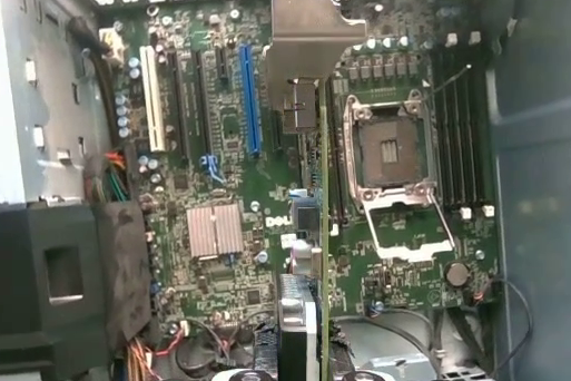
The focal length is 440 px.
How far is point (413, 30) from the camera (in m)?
0.379
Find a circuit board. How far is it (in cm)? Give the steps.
Position in the image: (224, 173)
Edge pixels: (133, 179), (486, 123)
Apparent span = sqrt((486 - 133)**2 + (179 - 123)**2) = 357 px
True span ~ 31.0 cm
Depth = focal length * true span / apparent span = 440 * 31.0 / 357 = 38.2 cm
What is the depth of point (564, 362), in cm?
31.3
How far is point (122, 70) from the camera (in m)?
0.372
